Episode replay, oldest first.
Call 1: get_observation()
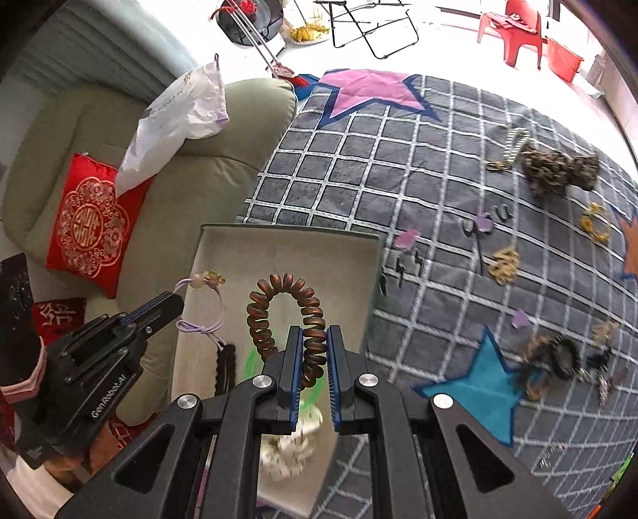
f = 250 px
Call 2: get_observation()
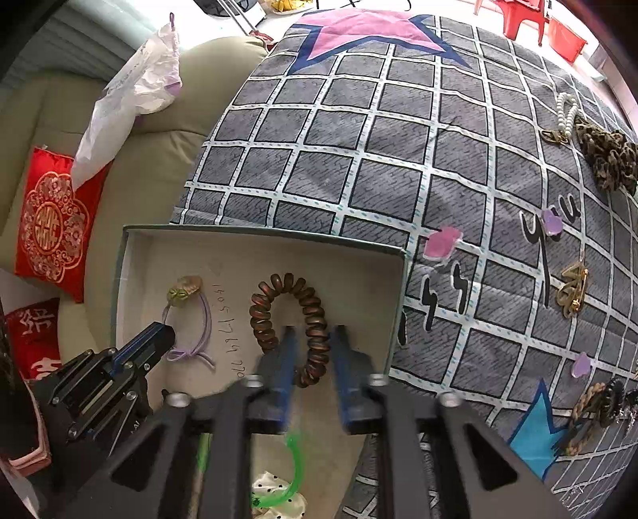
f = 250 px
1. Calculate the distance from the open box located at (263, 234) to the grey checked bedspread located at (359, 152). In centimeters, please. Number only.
8.0
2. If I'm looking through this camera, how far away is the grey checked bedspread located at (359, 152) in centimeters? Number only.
13.8
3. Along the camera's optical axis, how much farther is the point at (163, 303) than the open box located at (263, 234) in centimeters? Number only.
5.0
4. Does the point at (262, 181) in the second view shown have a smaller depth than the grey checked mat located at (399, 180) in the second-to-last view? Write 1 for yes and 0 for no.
1
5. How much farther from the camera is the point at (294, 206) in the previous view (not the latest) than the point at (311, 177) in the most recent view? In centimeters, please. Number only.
12.2
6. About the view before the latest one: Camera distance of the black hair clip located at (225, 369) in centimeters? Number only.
24.7
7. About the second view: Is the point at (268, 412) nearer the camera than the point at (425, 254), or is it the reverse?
point at (268, 412)
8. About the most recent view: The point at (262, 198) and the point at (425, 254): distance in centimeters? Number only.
10.6
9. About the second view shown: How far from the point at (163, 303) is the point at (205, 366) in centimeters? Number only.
6.3
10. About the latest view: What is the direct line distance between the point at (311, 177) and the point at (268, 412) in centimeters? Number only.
13.1
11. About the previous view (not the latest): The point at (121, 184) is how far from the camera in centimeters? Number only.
50.2
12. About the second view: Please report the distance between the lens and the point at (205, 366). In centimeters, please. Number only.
15.2
